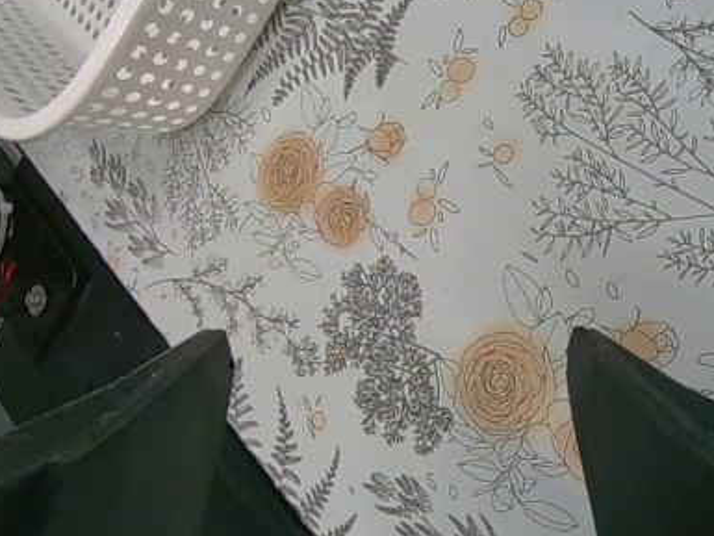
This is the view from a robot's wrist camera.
Q1. Could you estimate how far point (82,58) is from the camera?
A. 81.7 centimeters
B. 26.0 centimeters
C. 46.1 centimeters
A1. C

Q2. Is the separation between point (447,184) and the camera under 20 centimeters?
A. Yes
B. No
A2. B

Q3. I wonder if point (110,366) is further away from the camera than point (260,388).
A. No
B. Yes
A3. B

Q4. Please tell me the depth of point (76,62) as seen from the camera.
A. 29.2 centimeters
B. 45.7 centimeters
C. 71.6 centimeters
A4. B

Q5. I want to know how far point (260,388) is from point (488,329).
A. 2.6 centimeters
B. 5.7 centimeters
C. 26.3 centimeters
D. 12.2 centimeters
A5. D

Q6. How far is point (488,329) from where the picture was taken?
A. 124.7 centimeters
B. 27.7 centimeters
C. 58.8 centimeters
D. 264.5 centimeters
A6. B

